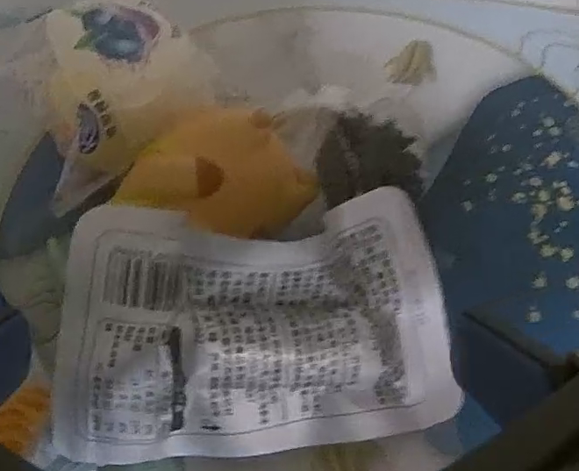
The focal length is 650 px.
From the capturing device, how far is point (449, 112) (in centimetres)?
25.6

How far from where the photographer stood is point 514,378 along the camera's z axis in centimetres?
10.6

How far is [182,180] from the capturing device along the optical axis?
177 millimetres

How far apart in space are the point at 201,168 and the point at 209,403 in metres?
0.064

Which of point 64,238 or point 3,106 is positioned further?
point 3,106

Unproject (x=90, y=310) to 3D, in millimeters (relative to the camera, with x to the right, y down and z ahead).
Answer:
(-52, 20, 168)

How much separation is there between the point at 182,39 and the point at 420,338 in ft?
0.423

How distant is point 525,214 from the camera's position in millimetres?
227

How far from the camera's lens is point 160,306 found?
16.4cm

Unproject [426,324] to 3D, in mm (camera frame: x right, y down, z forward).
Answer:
(40, 26, 185)

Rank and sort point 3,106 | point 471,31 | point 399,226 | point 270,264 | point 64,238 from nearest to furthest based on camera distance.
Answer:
point 270,264, point 399,226, point 64,238, point 3,106, point 471,31

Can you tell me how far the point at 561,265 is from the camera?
214 millimetres

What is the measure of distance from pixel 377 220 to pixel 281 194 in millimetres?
28

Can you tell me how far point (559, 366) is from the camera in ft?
0.319

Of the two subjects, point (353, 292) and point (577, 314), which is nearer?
point (353, 292)

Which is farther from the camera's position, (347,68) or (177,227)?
(347,68)

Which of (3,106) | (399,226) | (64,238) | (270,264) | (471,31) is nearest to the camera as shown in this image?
(270,264)

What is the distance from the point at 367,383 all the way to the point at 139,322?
63mm

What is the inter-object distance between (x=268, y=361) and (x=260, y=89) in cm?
13.7

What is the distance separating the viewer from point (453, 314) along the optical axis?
8.03 inches

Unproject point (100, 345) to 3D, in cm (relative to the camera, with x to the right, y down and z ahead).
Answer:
(-4.9, 2.9, 16.6)

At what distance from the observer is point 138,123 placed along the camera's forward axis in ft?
0.660

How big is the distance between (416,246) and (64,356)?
0.102 meters
